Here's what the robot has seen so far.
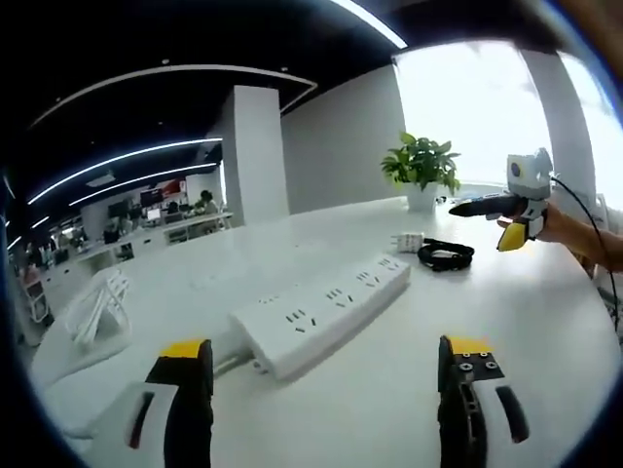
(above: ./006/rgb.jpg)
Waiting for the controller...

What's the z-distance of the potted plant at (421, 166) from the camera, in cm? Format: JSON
{"answer_cm": 73.3}
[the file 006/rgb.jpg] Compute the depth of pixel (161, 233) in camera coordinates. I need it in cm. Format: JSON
{"answer_cm": 158.8}
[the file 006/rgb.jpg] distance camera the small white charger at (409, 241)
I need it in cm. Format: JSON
{"answer_cm": 35.6}
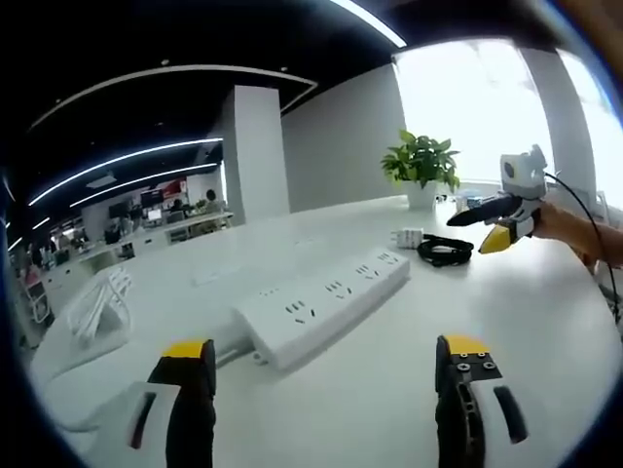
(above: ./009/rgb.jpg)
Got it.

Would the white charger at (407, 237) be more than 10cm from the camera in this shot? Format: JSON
{"answer": true}
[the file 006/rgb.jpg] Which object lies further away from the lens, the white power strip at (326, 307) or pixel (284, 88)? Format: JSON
{"answer": "pixel (284, 88)"}
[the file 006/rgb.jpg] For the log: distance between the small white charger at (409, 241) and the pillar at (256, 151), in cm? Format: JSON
{"answer_cm": 276.2}
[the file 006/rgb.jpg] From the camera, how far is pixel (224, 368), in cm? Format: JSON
{"answer_cm": 13.7}
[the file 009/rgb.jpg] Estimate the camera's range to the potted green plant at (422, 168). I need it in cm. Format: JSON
{"answer_cm": 73.2}
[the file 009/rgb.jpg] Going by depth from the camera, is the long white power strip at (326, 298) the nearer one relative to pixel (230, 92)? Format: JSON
{"answer": true}
